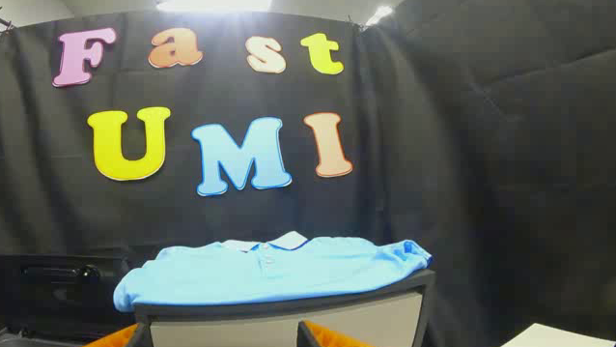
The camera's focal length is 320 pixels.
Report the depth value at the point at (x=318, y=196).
Roughly 123.5 centimetres
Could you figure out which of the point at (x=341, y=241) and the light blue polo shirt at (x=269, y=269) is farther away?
The point at (x=341, y=241)
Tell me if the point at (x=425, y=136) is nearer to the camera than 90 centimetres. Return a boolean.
False
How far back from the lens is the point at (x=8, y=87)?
Roughly 80.6 centimetres
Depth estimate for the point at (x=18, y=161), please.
Roughly 79.9 centimetres
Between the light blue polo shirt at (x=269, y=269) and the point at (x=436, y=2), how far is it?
Roughly 129.4 centimetres
